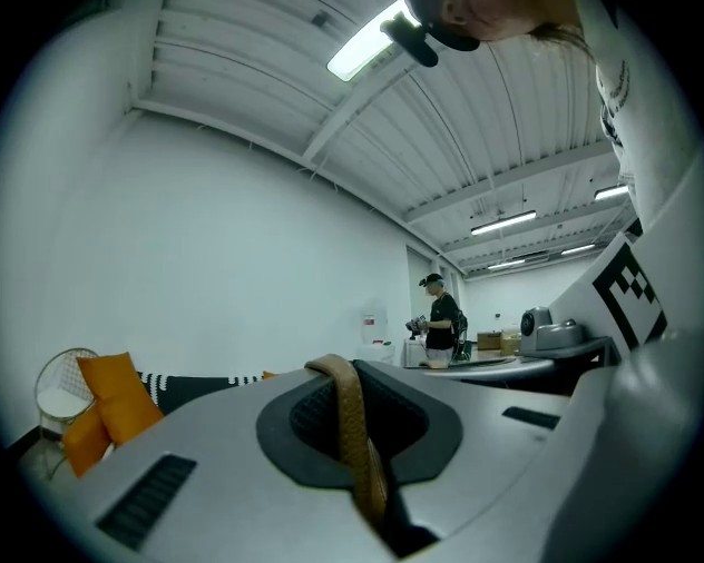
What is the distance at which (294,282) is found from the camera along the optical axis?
153.6cm

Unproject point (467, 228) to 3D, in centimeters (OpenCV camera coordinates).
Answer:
(254.7, -117.4, 321.7)

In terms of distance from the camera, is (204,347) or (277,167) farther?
(277,167)

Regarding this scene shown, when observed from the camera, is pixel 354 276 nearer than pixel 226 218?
No

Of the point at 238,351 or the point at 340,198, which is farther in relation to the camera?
the point at 340,198

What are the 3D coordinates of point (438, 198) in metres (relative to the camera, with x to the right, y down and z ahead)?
(1.392, -1.345, 2.391)

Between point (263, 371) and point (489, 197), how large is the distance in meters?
3.875

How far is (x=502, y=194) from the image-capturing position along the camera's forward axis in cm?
205.4

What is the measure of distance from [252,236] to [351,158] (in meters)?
1.489

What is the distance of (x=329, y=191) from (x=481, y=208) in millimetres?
2732

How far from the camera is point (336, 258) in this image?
1.925 metres

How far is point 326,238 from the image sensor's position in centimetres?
187.3

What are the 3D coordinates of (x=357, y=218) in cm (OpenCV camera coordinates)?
(6.9, -88.5, 228.2)

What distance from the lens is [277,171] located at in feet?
5.133

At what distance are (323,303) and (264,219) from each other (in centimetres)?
99.5

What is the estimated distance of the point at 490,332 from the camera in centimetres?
439.8

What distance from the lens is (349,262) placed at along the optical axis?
2.043 metres

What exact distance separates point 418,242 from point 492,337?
12.896 ft

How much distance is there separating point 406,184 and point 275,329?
2470 millimetres

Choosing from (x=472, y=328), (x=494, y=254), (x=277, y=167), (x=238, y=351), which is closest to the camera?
(x=238, y=351)

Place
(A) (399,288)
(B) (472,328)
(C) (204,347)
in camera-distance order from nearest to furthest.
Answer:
(C) (204,347) → (A) (399,288) → (B) (472,328)

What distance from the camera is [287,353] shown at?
1366 millimetres

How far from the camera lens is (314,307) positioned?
1629 mm
